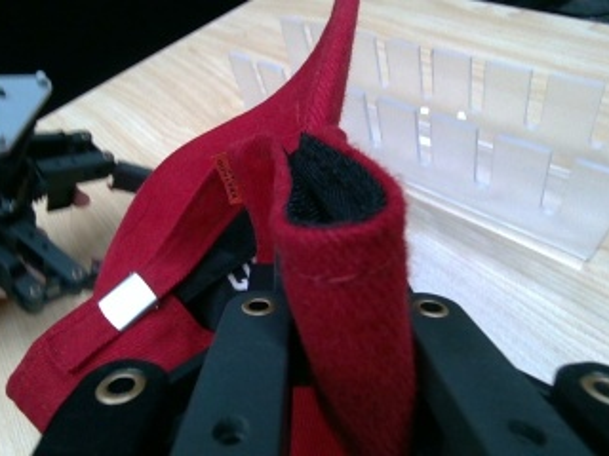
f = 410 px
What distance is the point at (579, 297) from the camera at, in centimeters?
I'd estimate 23 cm.
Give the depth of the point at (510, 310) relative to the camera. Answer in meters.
0.23 m or so.
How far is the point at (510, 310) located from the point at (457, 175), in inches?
Close to 3 in.
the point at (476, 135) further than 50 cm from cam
No
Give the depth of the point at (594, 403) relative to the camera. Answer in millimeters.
Looks like 59 mm.
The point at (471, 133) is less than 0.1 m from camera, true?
No
